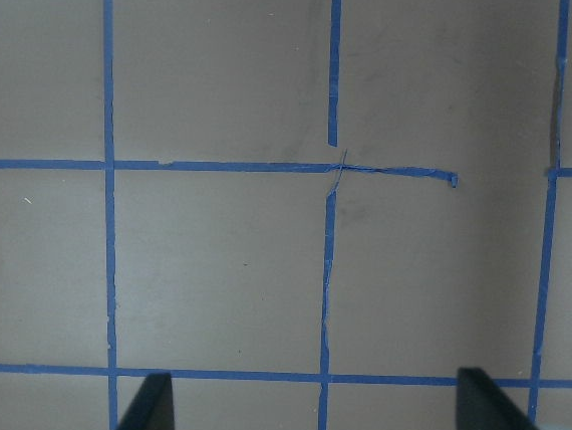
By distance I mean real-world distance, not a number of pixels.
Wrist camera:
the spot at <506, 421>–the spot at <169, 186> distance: 444 mm
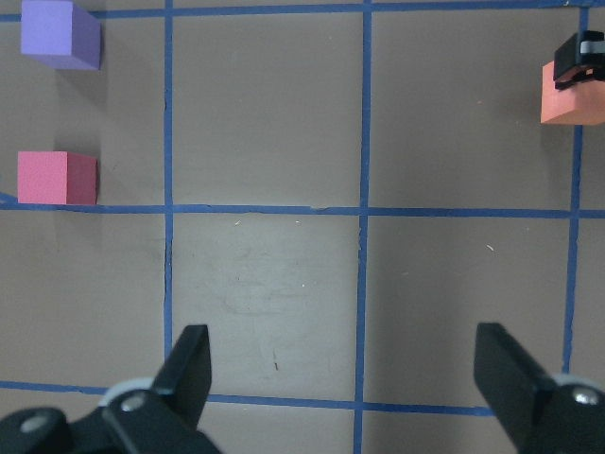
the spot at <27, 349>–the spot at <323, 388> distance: 386 mm
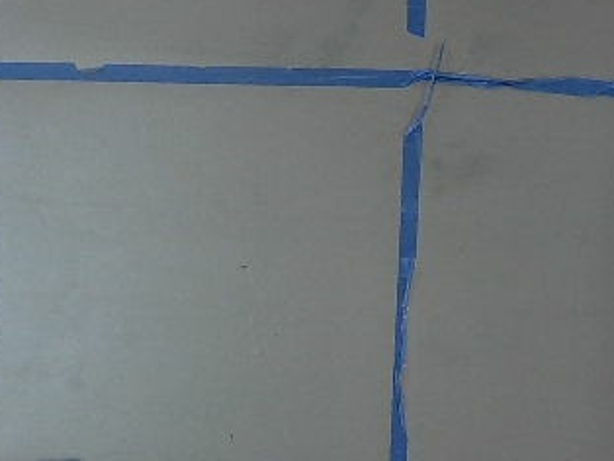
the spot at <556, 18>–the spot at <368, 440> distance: 262 mm
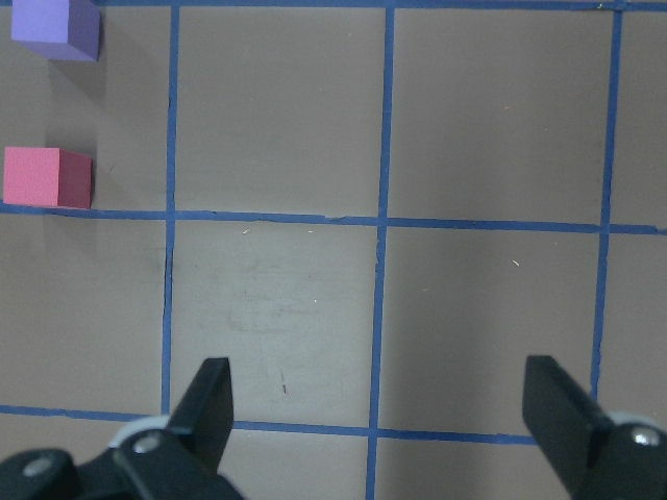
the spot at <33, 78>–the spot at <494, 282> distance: 569 mm
